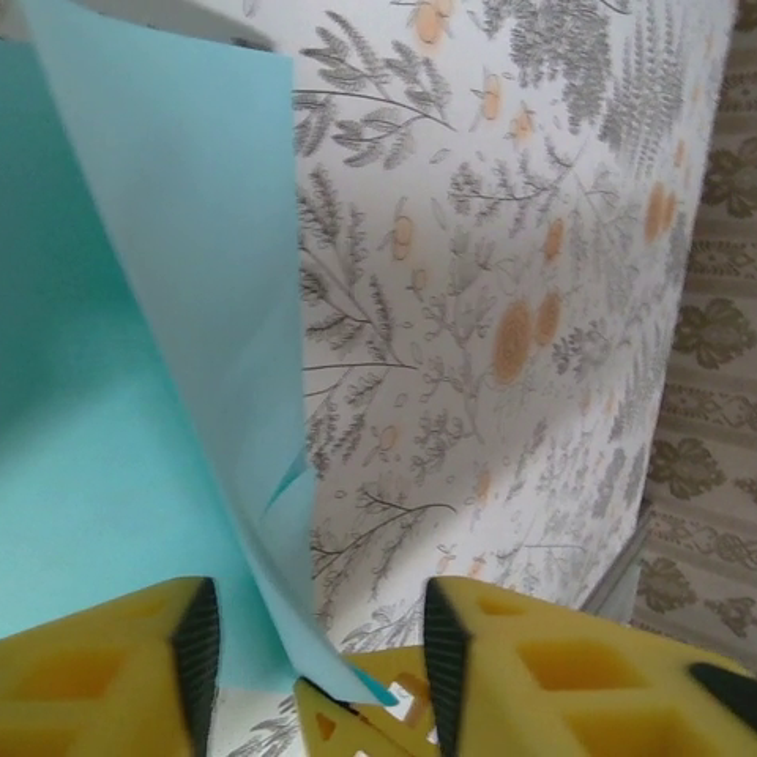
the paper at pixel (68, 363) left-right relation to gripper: left
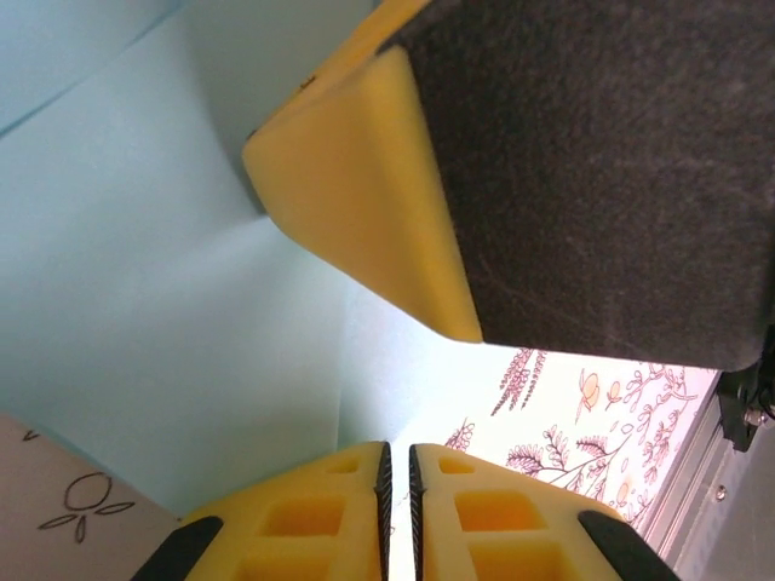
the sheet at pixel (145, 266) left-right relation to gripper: left
